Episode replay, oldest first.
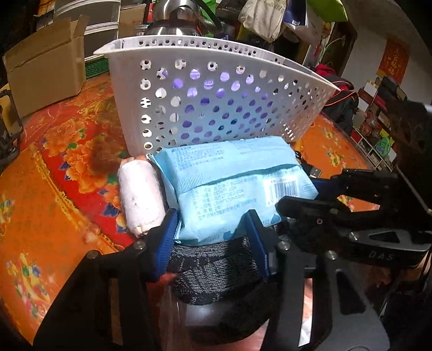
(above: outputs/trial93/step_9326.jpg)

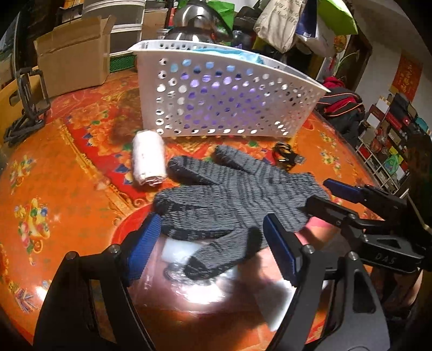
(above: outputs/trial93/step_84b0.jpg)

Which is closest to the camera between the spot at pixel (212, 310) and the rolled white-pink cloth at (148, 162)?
spot at pixel (212, 310)

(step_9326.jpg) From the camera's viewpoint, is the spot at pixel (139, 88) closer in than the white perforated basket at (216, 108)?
Yes

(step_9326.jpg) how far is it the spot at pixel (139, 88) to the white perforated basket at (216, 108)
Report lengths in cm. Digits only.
6.5

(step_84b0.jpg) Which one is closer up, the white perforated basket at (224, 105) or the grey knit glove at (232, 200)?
grey knit glove

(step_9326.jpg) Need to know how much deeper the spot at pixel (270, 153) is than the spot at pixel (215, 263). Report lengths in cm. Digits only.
4.6

